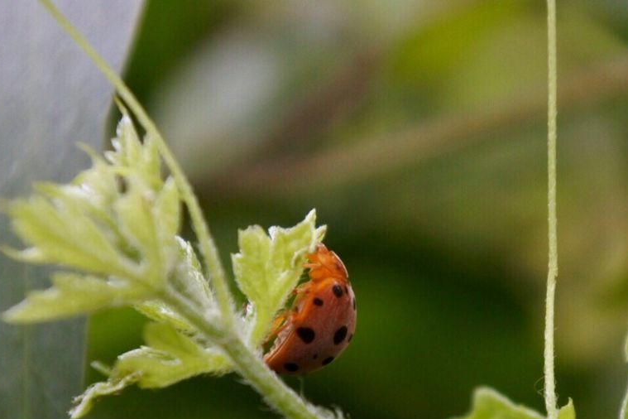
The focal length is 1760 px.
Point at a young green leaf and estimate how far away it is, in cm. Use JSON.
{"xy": [101, 231], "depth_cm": 8.7}
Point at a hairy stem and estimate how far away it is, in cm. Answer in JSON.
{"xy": [292, 401], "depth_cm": 9.0}
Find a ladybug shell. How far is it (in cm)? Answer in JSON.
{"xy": [316, 318], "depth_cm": 11.1}
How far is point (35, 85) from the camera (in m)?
0.105
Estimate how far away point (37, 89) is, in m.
0.105
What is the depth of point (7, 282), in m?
0.102
